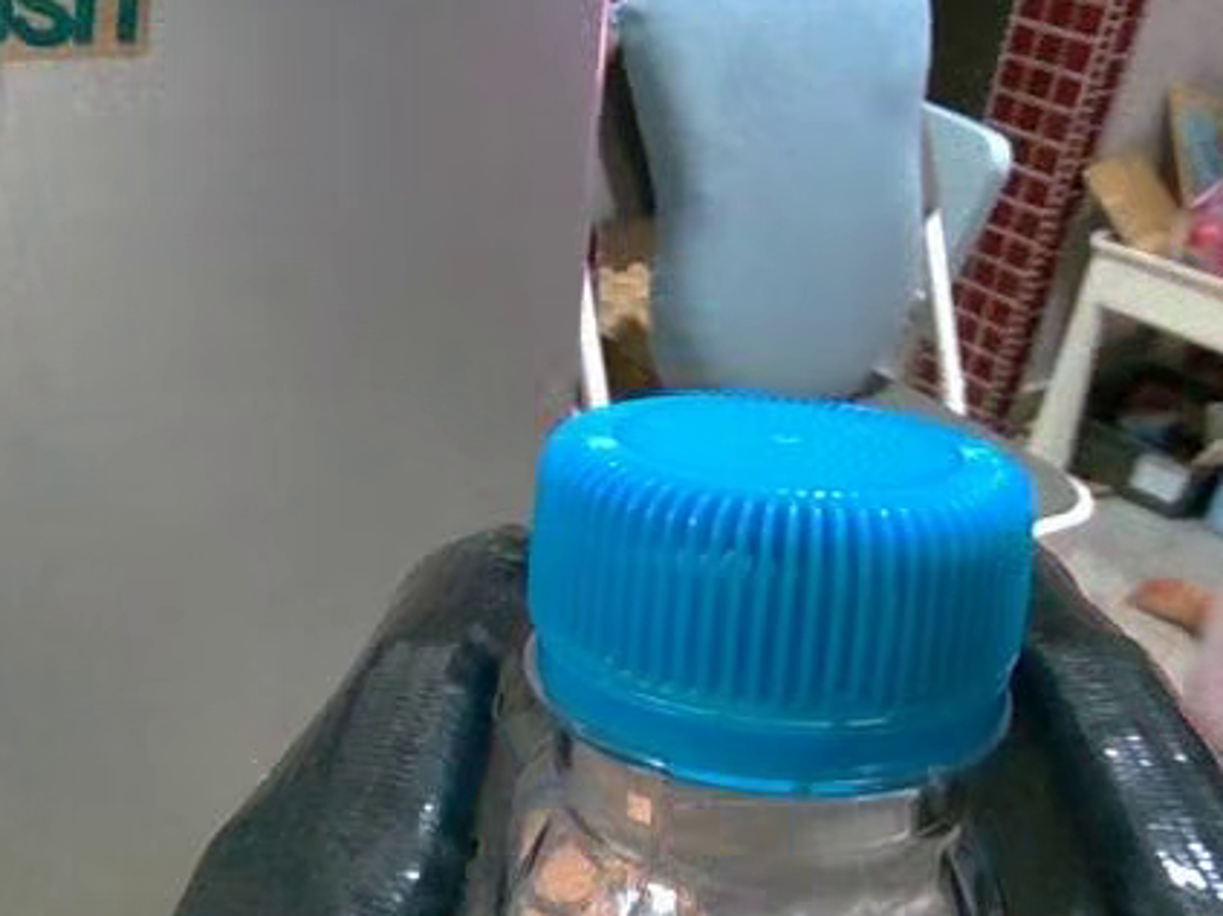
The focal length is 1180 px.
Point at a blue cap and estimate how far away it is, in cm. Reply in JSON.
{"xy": [784, 588], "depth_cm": 6.1}
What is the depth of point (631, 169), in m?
1.00
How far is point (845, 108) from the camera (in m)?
1.01
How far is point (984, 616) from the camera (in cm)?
6.6
